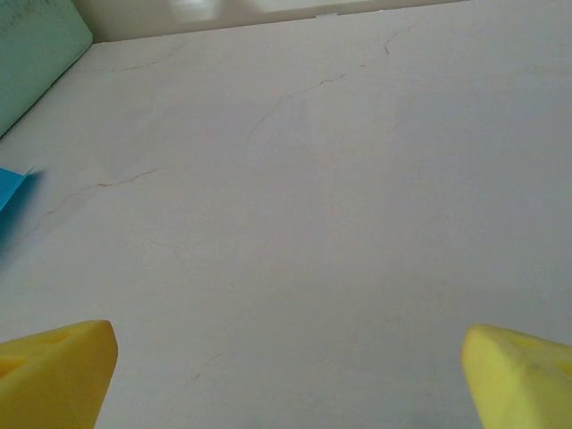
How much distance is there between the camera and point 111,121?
0.30 meters

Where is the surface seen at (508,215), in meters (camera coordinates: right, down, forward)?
(0.116, 0.001, 0.181)

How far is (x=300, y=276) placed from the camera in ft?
0.60

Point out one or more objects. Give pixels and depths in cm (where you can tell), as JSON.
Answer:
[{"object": "paper plane", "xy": [11, 192]}, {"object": "pale green zipped box", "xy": [35, 54], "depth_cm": 34.3}]

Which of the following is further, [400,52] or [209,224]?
[400,52]

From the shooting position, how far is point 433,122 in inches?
9.13

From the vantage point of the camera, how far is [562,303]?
15.1 cm

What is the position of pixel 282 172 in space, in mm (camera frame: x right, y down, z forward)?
(-1, -27, 229)

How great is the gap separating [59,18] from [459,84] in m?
0.40

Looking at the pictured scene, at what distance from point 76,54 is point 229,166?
28.4 cm

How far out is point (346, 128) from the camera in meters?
0.24

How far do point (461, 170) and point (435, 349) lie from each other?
0.11 m

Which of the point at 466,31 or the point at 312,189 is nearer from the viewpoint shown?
the point at 312,189

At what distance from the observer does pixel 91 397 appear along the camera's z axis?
3.34 inches

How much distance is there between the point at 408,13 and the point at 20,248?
0.37 m

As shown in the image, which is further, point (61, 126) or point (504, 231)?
point (61, 126)

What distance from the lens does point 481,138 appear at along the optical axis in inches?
8.51

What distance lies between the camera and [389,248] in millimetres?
182
